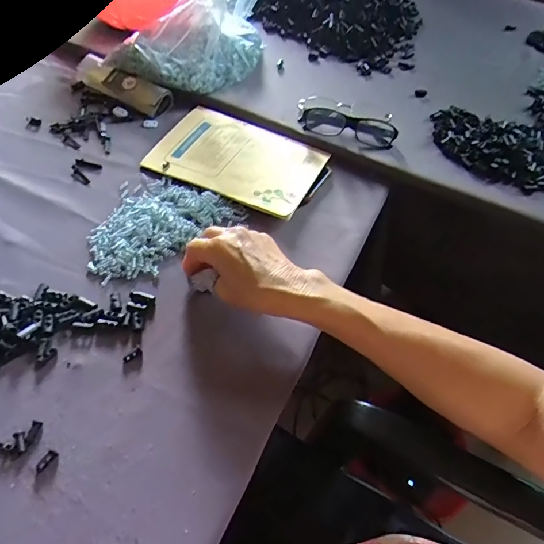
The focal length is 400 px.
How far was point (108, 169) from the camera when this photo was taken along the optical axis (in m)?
0.509

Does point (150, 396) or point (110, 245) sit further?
point (110, 245)

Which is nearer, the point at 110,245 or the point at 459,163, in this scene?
the point at 110,245

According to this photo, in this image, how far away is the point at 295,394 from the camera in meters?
0.858

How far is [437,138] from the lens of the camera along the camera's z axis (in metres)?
0.578

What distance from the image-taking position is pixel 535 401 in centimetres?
30.3

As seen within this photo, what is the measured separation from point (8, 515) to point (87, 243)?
25.0 cm

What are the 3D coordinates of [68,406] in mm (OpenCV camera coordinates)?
(-164, 108, 327)

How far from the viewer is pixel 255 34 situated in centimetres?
65.9

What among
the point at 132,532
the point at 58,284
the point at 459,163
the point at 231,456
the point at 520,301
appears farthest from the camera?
the point at 520,301

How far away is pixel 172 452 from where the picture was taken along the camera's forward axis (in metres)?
0.313

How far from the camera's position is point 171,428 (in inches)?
12.75

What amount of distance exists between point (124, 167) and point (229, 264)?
262mm

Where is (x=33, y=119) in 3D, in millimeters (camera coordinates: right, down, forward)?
(-328, -209, 556)

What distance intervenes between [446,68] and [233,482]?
3.756 ft

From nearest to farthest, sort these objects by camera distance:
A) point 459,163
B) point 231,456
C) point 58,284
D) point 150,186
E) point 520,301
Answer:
point 231,456 → point 58,284 → point 150,186 → point 459,163 → point 520,301

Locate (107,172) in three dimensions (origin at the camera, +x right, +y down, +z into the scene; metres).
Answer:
(-0.205, -0.124, 0.505)

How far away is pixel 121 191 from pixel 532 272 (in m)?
0.562

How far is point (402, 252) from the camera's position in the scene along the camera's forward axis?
2.254ft

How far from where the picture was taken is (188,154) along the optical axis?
0.519 metres

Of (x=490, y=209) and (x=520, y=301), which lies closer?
(x=490, y=209)

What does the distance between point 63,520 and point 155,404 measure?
96 millimetres

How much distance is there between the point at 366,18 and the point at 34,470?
2.877 feet
